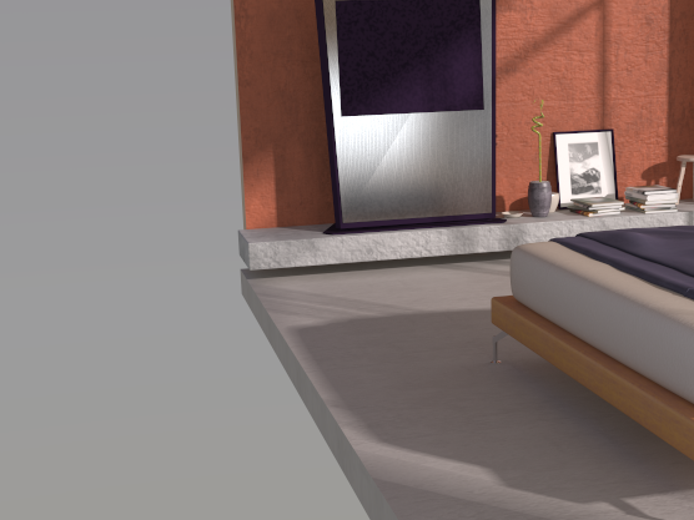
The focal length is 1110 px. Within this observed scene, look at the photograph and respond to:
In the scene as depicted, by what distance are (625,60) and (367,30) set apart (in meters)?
2.05

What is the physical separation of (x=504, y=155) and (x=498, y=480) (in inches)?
176

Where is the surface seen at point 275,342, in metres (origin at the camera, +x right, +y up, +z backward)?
(-0.39, -0.45, -6.04)

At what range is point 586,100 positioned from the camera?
7.92 metres

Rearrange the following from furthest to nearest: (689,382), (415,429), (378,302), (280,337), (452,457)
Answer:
(378,302)
(280,337)
(415,429)
(452,457)
(689,382)

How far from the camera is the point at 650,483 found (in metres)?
3.61

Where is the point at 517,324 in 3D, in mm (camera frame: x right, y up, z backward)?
(729, -278, -4721)

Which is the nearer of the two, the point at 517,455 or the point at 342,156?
the point at 517,455

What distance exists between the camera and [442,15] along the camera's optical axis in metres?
7.18

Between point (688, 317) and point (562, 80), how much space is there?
463cm

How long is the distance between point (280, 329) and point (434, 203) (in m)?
1.88

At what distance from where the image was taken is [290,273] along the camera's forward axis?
737cm

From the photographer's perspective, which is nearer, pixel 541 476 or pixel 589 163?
pixel 541 476

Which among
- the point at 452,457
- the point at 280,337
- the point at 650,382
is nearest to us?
the point at 650,382

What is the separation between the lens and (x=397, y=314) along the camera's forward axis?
609 cm

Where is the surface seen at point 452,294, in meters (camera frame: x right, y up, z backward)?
(0.62, -0.21, -6.54)

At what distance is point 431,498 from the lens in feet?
11.7

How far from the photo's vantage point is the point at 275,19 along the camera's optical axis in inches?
290

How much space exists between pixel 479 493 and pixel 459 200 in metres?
3.94

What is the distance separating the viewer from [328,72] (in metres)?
7.09

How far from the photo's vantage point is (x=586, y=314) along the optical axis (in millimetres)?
4088

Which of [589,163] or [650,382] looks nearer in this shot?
[650,382]

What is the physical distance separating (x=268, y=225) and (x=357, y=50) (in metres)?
1.35
